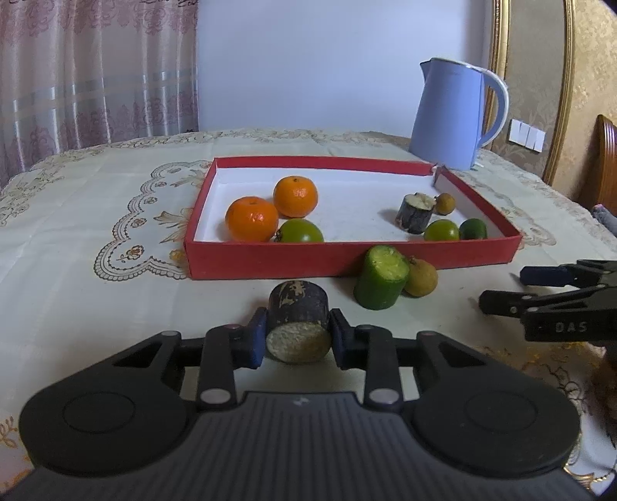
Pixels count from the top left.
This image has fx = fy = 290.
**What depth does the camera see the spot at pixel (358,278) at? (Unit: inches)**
Roughly 8.5 in.

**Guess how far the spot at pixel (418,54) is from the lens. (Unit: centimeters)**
It's 86.8 cm away.

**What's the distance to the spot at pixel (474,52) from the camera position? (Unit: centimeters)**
Close to 77.2 cm.

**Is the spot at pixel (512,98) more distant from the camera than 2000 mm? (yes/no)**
No

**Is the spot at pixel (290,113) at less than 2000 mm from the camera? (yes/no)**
Yes

